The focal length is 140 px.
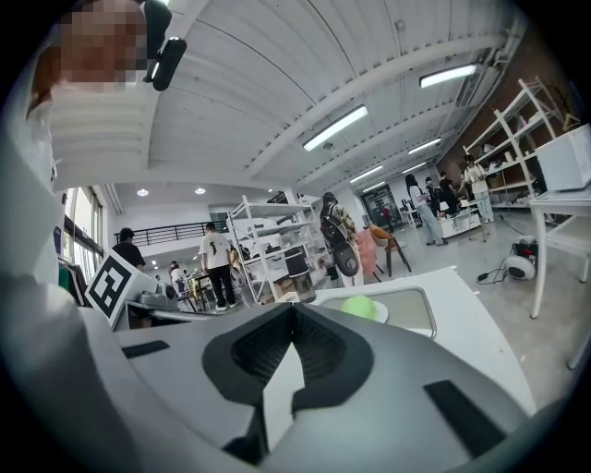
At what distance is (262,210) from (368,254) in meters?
2.022

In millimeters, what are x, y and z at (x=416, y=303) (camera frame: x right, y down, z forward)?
(333, 193, 286)

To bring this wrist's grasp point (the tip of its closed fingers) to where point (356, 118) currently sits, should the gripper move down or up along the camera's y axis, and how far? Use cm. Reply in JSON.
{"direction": "up", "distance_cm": 183.1}

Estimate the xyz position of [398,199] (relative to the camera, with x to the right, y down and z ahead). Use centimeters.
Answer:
(396.1, -130.6, 452.3)

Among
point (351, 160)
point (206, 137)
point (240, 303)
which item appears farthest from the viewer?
point (351, 160)

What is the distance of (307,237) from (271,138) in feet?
7.176

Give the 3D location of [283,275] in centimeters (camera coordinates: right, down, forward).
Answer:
(-18.9, 69.4, 221.6)

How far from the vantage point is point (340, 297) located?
520mm

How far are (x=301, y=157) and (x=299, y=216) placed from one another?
61.41 inches

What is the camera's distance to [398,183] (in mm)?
4409

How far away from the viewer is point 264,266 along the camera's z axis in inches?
78.07

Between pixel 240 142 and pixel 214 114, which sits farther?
pixel 240 142

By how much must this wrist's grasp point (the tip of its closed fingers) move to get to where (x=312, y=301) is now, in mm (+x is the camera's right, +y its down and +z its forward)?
(87, 251, 475)

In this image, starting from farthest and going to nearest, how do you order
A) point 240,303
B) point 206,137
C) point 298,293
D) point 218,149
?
point 240,303
point 218,149
point 206,137
point 298,293

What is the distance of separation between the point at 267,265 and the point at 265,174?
2407 millimetres

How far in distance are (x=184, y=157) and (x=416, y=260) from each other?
440.6 centimetres

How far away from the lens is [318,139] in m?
2.042

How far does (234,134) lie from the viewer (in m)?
1.833

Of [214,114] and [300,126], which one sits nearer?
[214,114]

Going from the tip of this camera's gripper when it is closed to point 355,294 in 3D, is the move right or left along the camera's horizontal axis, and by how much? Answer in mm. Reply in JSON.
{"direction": "right", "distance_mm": 246}

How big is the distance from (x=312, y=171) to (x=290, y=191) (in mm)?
914

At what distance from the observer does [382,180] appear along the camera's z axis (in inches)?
180.56

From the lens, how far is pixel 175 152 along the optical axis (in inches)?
63.89

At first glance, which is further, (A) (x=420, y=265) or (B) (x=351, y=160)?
(B) (x=351, y=160)

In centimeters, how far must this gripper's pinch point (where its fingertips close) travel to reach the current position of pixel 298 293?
53.6

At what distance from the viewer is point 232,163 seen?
2.515 m

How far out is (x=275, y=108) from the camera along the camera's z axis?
1.611 metres
